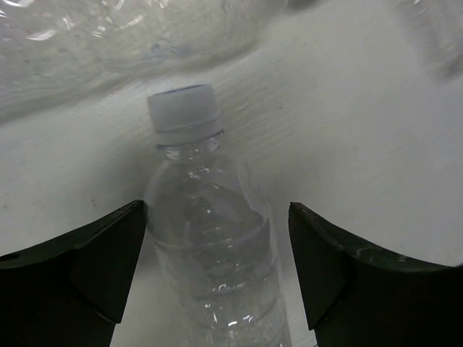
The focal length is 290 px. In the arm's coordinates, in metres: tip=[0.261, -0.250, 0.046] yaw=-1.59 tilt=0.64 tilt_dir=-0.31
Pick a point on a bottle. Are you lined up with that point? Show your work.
Bottle: at (211, 227)
Spot straight below the gripper: (212, 200)
Error right in the picture ≈ -0.001 m
Error up in the picture ≈ -0.016 m
Picture right, in the arm's axes = (cos(yaw), sin(yaw)) = (cos(-1.59), sin(-1.59)) = (-0.019, -1.000)
Picture up, in the arm's axes = (-sin(yaw), cos(yaw)) = (1.000, -0.019)
Move = error right * picture right + error up * picture up = -0.001 * (-0.019, -1.000) + (-0.016) * (1.000, -0.019) = (-0.016, 0.001) m
New position = tip + move = (0.261, -0.250) + (-0.016, 0.001) = (0.245, -0.249) m
Length of the move = sqrt((-0.016)^2 + 0.001^2) = 0.016 m
Lined up (within 0.02 m)? 0.016 < 0.02, so yes
